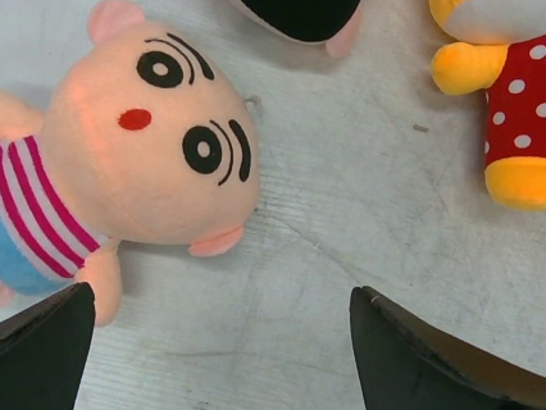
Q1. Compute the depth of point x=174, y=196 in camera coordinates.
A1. Looks like 231 millimetres.

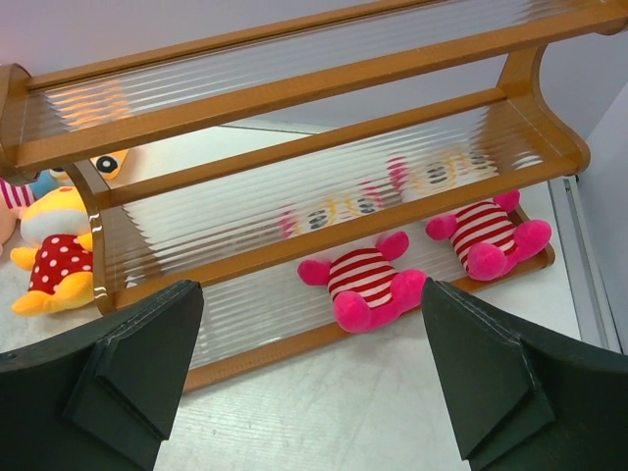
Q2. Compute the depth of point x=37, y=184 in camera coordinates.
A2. Looks like 553 millimetres.

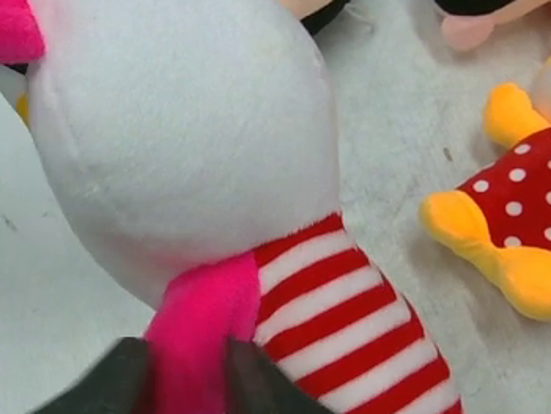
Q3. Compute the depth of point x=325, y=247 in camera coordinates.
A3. Looks like 156 millimetres.

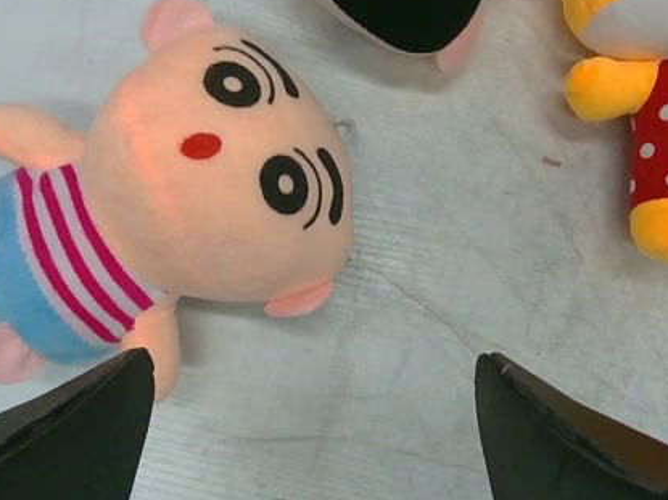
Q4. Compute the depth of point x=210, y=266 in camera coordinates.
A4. Looks like 241 millimetres.

